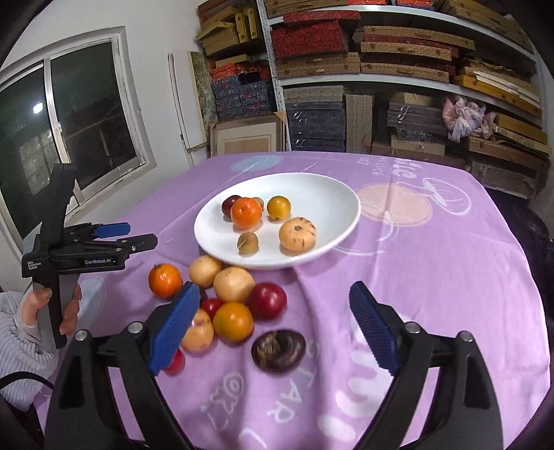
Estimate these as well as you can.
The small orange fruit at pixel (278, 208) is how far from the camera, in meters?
That's 0.324 m.
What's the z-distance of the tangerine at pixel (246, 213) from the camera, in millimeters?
316 mm or so.
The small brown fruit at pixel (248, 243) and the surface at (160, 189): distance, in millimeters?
Looks like 505 mm.
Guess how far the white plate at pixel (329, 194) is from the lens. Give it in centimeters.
It's 36.4 cm away.
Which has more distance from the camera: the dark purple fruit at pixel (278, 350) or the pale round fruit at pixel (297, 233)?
It would be the pale round fruit.
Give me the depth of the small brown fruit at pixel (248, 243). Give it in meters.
0.271 m.
